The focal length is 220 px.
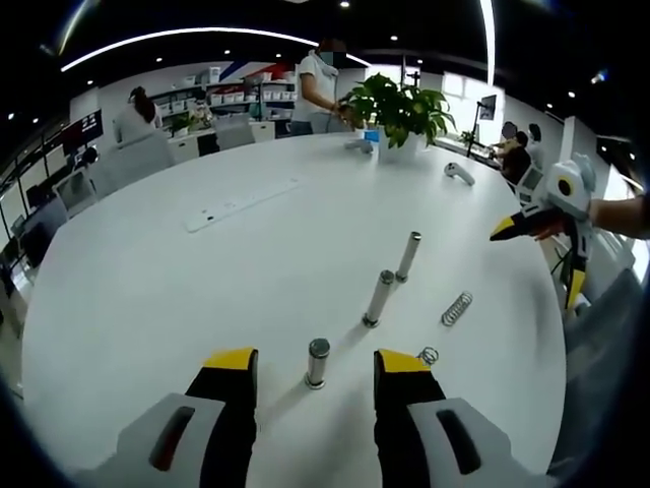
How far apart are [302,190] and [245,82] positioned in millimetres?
4084

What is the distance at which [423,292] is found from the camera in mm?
214

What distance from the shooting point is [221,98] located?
13.192 feet

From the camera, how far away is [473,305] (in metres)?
0.20

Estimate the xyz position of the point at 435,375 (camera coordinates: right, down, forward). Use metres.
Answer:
(0.096, 0.102, 0.138)

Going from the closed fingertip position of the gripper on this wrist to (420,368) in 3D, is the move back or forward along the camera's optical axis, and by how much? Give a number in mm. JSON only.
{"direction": "back", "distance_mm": 31}

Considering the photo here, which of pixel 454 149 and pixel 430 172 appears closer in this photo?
pixel 430 172

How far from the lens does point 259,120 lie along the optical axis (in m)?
3.44

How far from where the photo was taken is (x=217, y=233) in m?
0.29

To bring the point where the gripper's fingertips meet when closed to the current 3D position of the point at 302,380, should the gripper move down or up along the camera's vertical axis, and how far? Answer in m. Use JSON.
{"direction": "down", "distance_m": 0.037}

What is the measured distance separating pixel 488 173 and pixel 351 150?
888 millimetres

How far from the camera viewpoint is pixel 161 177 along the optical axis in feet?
1.85

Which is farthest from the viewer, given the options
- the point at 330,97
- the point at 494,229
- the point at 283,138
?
the point at 330,97

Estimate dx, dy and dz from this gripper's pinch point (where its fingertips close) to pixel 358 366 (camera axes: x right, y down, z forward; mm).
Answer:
(26, 31, 34)

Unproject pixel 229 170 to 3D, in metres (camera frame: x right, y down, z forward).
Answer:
(-0.263, -0.238, 0.548)

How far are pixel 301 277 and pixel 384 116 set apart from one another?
23.92 inches

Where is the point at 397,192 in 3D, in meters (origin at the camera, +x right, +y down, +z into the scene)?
(0.172, -0.133, 0.442)

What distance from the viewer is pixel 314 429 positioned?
10.9cm

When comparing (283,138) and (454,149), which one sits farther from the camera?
(454,149)

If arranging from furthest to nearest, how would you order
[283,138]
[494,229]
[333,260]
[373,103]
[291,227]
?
1. [283,138]
2. [373,103]
3. [494,229]
4. [291,227]
5. [333,260]

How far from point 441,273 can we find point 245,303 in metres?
0.23

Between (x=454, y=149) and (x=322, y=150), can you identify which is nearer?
(x=322, y=150)

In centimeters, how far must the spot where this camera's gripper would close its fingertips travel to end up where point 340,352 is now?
5.2

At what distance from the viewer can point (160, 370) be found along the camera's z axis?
0.410ft

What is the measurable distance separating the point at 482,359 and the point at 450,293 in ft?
0.29

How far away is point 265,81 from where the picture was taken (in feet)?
13.57

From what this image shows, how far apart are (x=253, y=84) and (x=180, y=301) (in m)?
4.33
